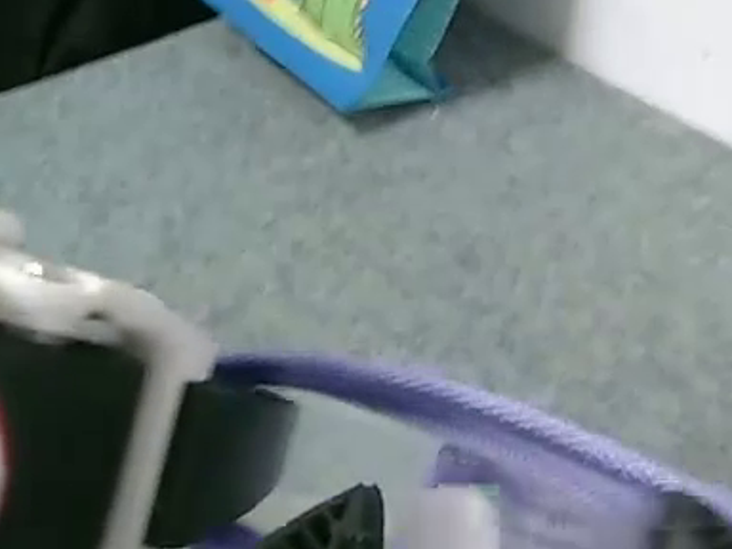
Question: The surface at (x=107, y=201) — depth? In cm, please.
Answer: About 50.2 centimetres.

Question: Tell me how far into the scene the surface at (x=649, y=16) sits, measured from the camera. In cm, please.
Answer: About 52.1 centimetres.

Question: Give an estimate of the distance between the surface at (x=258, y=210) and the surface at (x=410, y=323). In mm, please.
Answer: About 123 millimetres.

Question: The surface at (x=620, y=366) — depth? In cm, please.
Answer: About 37.9 centimetres.

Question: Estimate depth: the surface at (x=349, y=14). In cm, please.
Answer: About 53.6 centimetres.

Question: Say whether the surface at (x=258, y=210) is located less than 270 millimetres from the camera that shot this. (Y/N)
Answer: N.

